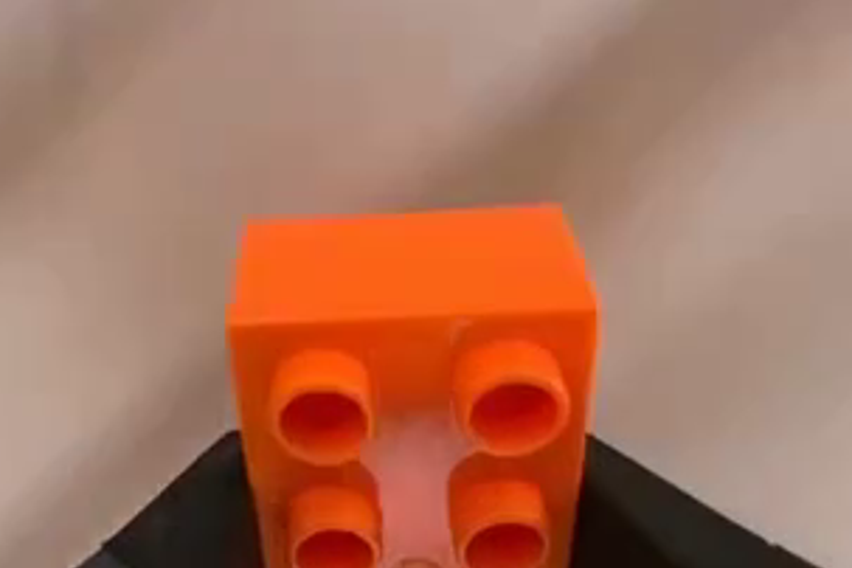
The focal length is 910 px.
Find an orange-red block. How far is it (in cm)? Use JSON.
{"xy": [411, 319], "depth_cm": 7.6}
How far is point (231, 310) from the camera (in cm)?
7.8
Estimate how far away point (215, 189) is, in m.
0.124
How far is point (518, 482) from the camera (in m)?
0.083
